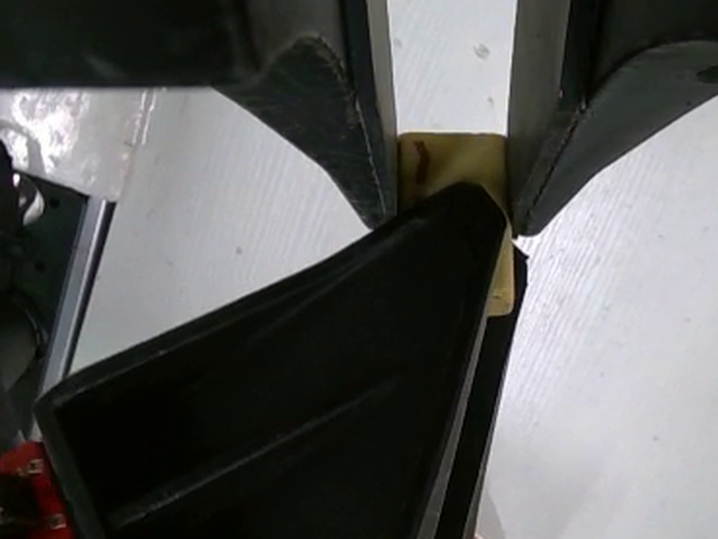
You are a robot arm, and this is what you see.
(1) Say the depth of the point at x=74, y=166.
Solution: 17.3 inches
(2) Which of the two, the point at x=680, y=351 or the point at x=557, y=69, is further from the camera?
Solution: The point at x=680, y=351
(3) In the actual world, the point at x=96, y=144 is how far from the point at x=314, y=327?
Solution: 13.9 inches
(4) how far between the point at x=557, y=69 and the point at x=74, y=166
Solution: 15.6 inches
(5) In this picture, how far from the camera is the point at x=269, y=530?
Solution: 4.2 inches
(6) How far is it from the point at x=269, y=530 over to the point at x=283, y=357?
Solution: 1.0 inches
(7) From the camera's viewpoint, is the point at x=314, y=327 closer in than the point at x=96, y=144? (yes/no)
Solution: Yes
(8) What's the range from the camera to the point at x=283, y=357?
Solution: 4.7 inches
